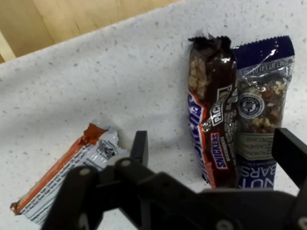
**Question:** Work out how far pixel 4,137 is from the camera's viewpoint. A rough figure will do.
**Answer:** around 20 cm

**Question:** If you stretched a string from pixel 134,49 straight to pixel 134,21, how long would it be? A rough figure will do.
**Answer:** around 2 cm

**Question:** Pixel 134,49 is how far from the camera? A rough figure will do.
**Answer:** around 17 cm

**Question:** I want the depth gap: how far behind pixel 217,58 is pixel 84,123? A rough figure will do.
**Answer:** around 6 cm

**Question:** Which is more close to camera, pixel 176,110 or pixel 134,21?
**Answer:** pixel 134,21

